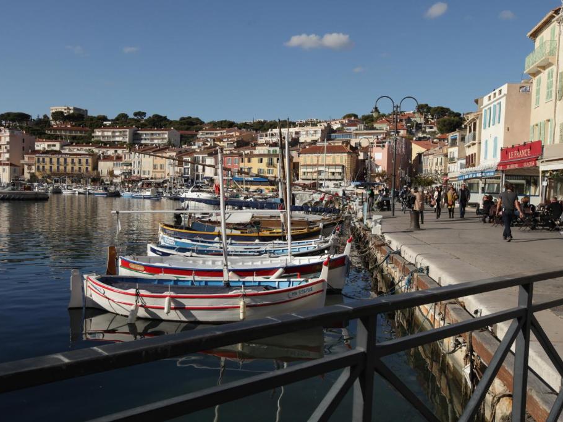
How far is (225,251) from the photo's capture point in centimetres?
1513

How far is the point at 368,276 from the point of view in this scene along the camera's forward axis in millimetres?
22337

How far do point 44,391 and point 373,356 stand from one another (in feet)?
28.2

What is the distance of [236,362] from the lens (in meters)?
10.9

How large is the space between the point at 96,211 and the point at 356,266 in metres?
46.4

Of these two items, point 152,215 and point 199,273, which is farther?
point 152,215

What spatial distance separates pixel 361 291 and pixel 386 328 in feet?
19.3

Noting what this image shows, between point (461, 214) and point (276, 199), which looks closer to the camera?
point (461, 214)

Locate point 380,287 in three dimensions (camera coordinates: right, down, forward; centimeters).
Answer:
(369, 284, 1957)

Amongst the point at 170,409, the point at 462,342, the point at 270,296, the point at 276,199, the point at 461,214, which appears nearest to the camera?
the point at 170,409

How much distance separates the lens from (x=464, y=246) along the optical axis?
56.8 feet

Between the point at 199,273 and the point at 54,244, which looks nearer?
the point at 199,273

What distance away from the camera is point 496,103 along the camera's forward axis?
4231cm

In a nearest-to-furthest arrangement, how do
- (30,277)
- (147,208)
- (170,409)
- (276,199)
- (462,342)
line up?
(170,409)
(462,342)
(30,277)
(276,199)
(147,208)

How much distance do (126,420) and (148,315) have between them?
1286 centimetres

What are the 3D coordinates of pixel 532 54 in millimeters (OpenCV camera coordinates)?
(16093, -10027, 33816)

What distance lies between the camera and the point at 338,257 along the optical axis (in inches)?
694

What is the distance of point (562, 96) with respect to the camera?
96.4 feet

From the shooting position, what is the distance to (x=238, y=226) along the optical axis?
31.5m

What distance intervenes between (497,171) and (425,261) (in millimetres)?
21364

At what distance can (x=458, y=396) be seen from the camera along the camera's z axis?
27.9 feet

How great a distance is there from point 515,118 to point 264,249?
89.2 feet

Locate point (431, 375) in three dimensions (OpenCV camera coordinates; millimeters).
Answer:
(2746, 3030, 9683)
